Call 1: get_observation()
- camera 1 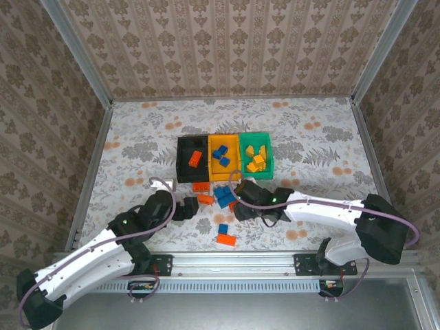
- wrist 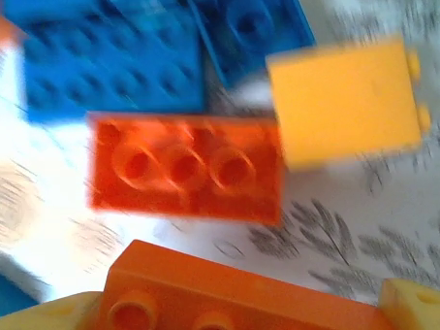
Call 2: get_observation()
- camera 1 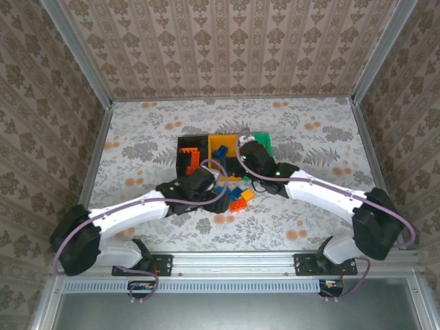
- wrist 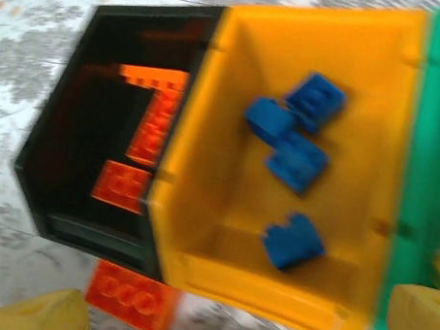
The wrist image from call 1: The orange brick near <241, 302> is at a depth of 0.070 meters.
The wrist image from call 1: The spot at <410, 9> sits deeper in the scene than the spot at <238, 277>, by 0.053 meters.
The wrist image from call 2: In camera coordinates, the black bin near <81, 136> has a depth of 0.301 meters.
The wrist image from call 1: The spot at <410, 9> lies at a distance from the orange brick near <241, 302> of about 0.122 meters.
